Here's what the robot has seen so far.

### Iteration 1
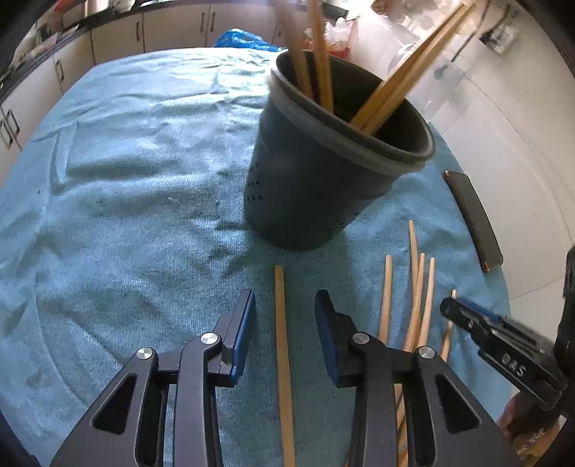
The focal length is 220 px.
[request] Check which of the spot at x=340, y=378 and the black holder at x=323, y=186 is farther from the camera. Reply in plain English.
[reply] It's the black holder at x=323, y=186.
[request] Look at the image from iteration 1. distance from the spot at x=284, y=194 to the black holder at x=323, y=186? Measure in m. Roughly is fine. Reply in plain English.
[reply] Roughly 0.02 metres in a straight line.
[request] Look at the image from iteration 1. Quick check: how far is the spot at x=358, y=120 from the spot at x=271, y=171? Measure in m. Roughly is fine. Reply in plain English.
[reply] Around 0.05 metres.

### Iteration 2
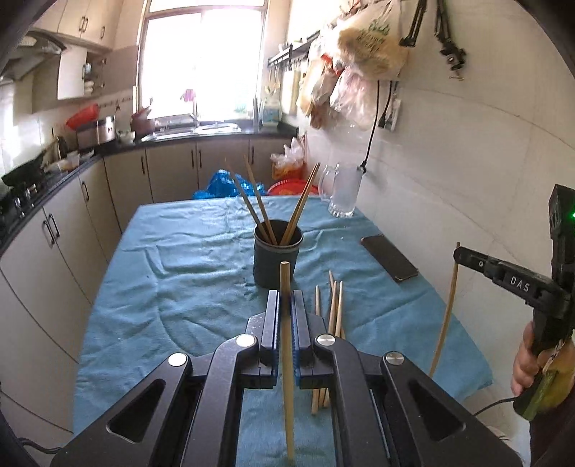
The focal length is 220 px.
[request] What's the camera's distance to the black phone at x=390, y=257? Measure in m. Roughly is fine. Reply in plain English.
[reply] Roughly 0.49 metres from the viewpoint.
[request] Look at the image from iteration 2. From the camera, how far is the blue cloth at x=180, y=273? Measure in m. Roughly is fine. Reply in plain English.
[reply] 0.39 metres.

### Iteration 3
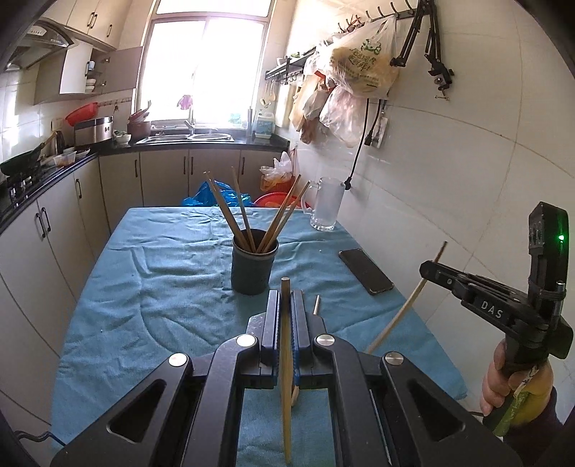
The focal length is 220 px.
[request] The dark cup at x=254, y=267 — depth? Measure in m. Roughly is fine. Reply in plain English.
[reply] About 0.37 metres.
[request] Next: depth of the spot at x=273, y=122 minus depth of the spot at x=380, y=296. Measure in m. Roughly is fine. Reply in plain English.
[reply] Around 1.28 metres, I think.
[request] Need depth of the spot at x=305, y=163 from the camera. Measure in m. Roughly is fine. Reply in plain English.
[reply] It's roughly 1.27 metres from the lens.

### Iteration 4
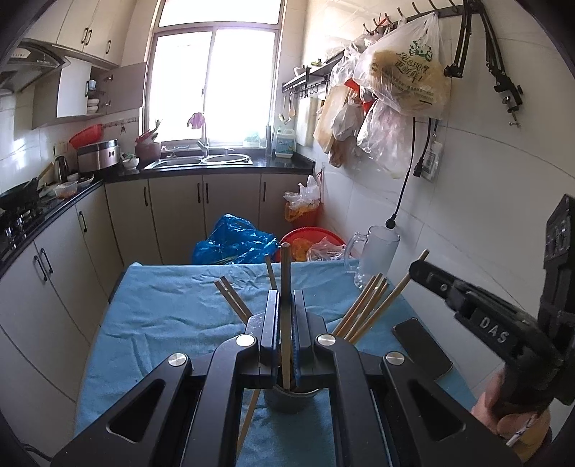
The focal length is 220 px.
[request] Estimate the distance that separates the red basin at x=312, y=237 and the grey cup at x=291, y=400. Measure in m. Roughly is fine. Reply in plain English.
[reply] Roughly 0.82 metres in a straight line.
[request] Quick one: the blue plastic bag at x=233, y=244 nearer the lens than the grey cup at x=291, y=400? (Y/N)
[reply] N
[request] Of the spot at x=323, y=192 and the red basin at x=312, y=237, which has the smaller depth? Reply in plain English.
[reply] The red basin at x=312, y=237 is nearer the lens.

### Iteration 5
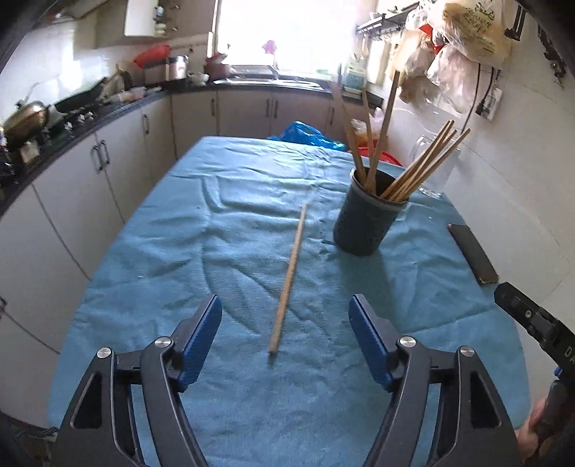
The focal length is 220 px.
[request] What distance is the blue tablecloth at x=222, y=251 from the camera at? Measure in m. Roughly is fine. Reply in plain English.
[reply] I'd estimate 0.28 metres.
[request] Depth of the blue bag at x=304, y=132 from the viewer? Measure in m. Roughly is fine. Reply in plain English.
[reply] 0.86 metres.
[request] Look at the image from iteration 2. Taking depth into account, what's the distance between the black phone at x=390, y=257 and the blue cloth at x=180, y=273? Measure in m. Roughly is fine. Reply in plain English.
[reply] Close to 0.47 metres.
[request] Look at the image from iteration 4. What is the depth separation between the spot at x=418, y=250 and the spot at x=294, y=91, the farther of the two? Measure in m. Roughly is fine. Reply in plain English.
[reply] Close to 0.82 metres.
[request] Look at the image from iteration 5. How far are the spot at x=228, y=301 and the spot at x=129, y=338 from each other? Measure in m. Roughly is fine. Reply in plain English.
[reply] I'd say 0.12 metres.
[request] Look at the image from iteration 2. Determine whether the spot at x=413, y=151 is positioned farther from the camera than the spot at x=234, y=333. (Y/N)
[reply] Y
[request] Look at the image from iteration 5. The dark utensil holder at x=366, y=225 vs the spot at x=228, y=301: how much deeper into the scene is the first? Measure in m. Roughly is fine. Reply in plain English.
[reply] The dark utensil holder at x=366, y=225 is farther by 0.04 metres.
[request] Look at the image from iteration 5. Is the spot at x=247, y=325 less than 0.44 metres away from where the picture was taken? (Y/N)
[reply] Y
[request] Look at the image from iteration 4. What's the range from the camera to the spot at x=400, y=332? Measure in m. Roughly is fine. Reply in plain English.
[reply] I'd estimate 0.39 metres.
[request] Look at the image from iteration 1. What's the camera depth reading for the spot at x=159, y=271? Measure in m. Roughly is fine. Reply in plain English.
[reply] That's 0.12 metres.
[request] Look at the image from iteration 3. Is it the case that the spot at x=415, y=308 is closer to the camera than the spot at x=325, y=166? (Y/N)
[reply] Y
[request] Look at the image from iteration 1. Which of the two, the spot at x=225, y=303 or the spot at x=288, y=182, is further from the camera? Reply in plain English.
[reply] The spot at x=225, y=303 is the more distant one.
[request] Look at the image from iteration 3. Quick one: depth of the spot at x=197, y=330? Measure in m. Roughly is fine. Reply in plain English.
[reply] The camera is 0.31 metres from the spot at x=197, y=330.
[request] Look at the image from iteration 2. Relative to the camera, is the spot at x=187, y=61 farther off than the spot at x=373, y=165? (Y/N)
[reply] Y
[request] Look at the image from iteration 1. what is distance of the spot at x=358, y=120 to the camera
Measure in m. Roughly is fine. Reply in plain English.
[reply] The spot at x=358, y=120 sits about 0.10 metres away.
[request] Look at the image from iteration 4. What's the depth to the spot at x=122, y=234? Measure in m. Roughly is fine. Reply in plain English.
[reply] The camera is 1.27 metres from the spot at x=122, y=234.
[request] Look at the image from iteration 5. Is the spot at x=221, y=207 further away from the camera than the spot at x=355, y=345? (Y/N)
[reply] Y
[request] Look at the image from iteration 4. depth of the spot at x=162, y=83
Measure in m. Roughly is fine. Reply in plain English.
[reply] Estimated at 1.33 metres.
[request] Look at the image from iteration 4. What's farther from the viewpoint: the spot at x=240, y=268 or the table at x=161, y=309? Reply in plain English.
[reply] The farther one is the spot at x=240, y=268.
